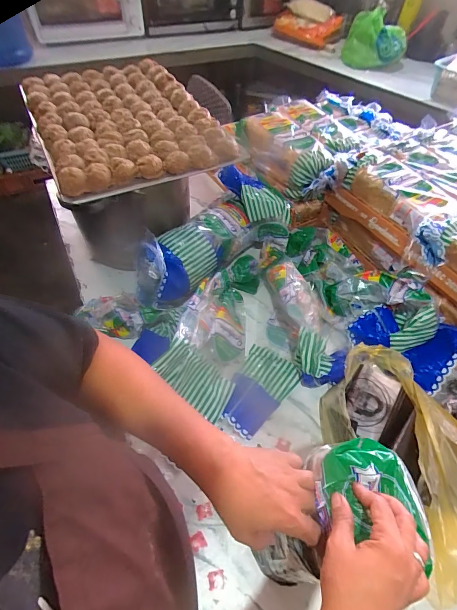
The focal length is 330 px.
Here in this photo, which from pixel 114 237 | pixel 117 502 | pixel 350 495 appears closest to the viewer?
pixel 117 502

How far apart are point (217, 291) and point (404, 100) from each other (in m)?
1.656

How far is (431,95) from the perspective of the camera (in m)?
1.664

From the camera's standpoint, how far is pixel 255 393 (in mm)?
633

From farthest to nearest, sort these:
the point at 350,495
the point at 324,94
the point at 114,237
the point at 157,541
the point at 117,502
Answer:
the point at 324,94 → the point at 114,237 → the point at 350,495 → the point at 157,541 → the point at 117,502

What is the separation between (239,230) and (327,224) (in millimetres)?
224

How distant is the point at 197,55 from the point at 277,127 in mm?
1784

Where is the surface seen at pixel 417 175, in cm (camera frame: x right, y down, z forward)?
(41.6, -28.5, 72.6)

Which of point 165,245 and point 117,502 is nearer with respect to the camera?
point 117,502

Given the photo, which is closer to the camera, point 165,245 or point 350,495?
point 350,495

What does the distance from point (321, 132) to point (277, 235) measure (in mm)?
297

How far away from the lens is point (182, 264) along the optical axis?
0.674 m

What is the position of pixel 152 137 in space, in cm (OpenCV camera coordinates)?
(-13.8, -30.4, 60.1)

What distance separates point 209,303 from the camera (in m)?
0.663

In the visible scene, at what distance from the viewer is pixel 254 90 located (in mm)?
2321

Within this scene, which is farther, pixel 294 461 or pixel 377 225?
pixel 377 225

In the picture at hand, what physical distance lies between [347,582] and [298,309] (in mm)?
440

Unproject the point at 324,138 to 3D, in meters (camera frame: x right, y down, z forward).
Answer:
(0.240, -0.419, 0.830)

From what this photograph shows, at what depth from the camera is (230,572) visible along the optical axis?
48.3cm

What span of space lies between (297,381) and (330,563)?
15.24 inches

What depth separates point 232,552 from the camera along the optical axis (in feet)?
1.633

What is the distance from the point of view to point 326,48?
1977mm

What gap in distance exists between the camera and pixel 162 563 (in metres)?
0.287
